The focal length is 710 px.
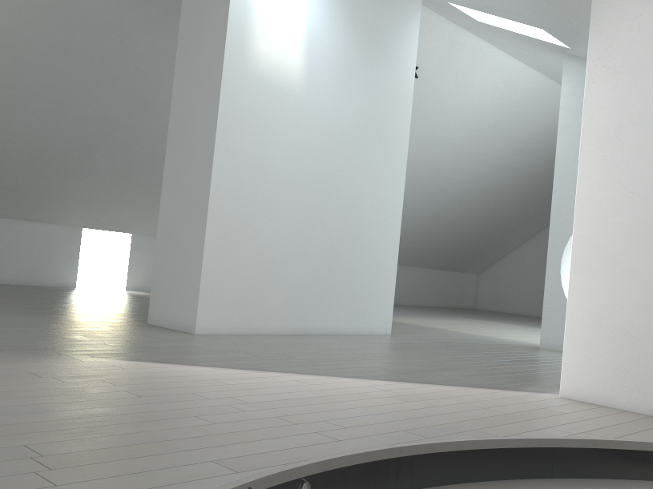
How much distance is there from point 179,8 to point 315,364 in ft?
15.6

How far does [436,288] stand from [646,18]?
13460 mm

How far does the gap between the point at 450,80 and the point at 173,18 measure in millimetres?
4673

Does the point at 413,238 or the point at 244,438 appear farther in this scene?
the point at 413,238

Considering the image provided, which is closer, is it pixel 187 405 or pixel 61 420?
pixel 61 420

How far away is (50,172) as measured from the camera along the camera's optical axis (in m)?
9.19

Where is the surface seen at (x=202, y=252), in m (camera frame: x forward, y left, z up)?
(5.86, 1.03, -0.07)

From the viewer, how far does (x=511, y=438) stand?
3.05m

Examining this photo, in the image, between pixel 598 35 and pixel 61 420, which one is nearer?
pixel 61 420

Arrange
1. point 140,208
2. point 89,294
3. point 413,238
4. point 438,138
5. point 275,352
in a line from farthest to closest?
point 413,238, point 438,138, point 140,208, point 89,294, point 275,352

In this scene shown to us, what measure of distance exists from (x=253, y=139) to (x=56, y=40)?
2.85 metres

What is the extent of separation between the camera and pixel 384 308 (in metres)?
7.68

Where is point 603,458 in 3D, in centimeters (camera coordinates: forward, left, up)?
(322, -124, -95)

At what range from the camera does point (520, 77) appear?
11.5 m

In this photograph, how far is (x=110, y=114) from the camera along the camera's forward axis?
8.71 m

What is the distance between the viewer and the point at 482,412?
359 centimetres

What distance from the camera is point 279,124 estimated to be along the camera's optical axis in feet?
21.0

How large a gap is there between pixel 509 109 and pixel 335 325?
668cm

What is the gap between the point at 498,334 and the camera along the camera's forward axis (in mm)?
9539

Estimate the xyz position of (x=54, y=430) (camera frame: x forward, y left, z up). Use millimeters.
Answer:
(2394, 924, -632)

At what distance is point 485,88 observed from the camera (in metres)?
11.4

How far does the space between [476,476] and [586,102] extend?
2.59 meters

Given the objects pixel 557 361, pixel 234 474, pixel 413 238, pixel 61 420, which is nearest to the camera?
pixel 234 474
